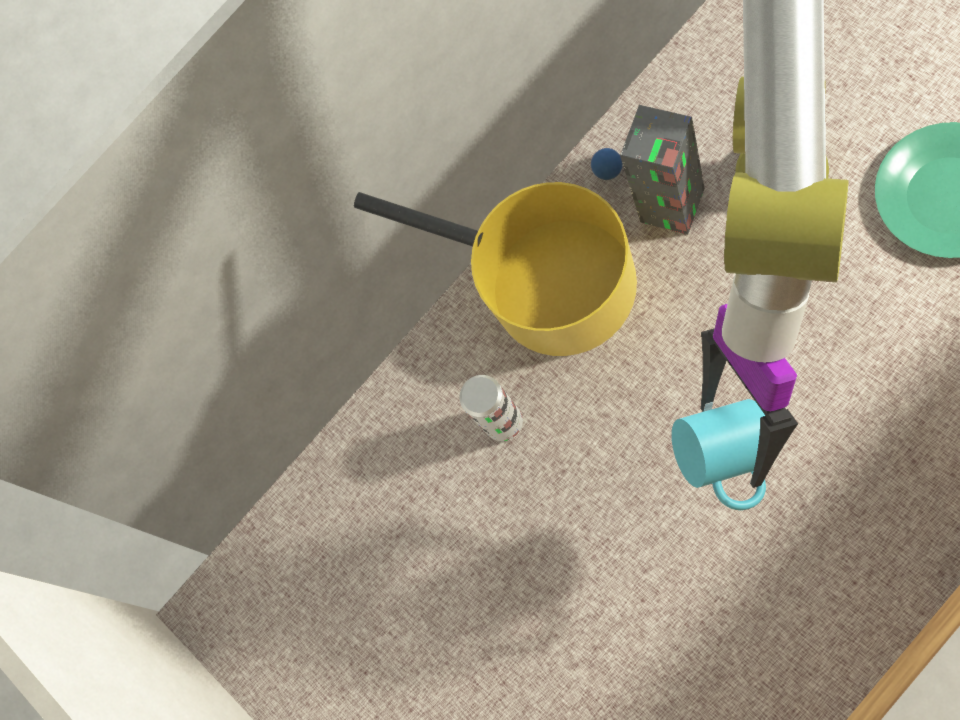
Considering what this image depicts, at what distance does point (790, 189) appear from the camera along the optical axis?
1135 millimetres

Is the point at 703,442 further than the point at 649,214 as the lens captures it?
No

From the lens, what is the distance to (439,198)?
2.261m

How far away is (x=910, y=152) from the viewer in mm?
1682

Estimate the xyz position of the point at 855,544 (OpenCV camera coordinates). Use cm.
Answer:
(44.9, 22.0, 157.0)

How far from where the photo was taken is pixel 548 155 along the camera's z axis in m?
2.472

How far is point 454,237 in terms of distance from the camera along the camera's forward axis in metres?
1.686

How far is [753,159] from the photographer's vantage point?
115.5 cm

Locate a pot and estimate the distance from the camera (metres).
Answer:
(543, 264), 1.767 metres

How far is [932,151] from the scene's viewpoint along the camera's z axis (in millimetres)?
1682

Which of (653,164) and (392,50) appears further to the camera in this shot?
(392,50)

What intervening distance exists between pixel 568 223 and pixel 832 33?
0.438 metres

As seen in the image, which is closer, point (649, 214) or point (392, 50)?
point (649, 214)

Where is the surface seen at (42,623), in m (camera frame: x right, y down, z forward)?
(-0.463, 0.279, 1.391)

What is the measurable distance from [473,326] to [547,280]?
0.117 meters

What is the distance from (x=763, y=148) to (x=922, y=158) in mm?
632

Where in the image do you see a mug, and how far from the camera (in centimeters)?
(719, 448), 136.2 centimeters

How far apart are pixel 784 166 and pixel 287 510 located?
0.887m

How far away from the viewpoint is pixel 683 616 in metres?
1.592
